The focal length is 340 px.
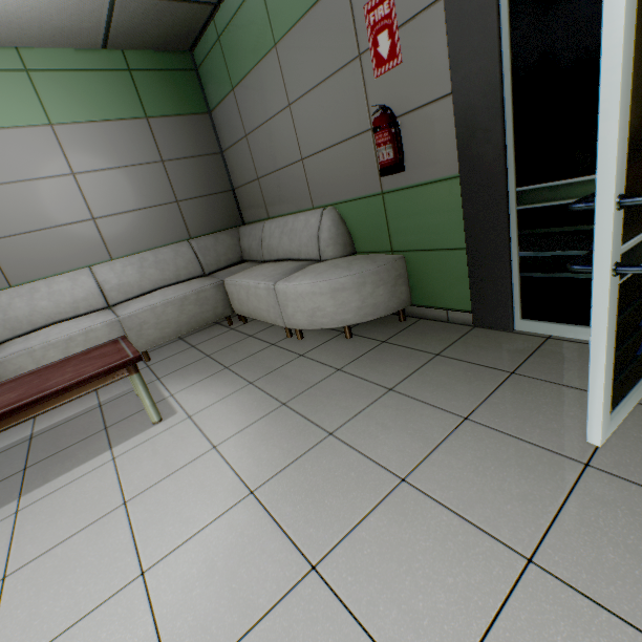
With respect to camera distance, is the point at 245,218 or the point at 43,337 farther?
the point at 245,218

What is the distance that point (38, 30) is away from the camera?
125 inches

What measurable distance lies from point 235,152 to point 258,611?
4720mm

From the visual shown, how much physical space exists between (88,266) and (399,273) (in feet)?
11.8

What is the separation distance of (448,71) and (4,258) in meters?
4.44

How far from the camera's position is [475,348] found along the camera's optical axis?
232cm

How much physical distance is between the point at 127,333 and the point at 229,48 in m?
3.30

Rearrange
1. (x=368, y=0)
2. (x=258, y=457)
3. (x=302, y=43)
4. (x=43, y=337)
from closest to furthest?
(x=258, y=457)
(x=368, y=0)
(x=302, y=43)
(x=43, y=337)

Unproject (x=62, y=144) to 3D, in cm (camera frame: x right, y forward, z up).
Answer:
(-283, 366, 194)

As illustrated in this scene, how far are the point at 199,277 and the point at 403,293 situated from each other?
2908 millimetres

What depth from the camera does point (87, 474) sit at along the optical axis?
2021 millimetres

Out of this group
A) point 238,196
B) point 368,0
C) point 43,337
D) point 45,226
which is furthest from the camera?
point 238,196

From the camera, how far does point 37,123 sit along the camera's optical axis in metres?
3.51

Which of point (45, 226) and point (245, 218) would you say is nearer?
point (45, 226)

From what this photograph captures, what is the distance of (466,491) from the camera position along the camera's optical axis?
1.33 m

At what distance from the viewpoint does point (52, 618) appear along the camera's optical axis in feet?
4.07

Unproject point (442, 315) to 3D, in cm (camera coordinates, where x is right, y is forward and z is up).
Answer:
(103, 286, 5)

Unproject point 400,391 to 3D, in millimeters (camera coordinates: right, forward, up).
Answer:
(485, 2060, -435)

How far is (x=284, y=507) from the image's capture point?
4.81 ft

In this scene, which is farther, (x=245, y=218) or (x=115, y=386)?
(x=245, y=218)

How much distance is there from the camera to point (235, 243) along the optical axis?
4751mm

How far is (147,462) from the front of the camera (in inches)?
78.7

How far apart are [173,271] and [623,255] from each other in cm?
428
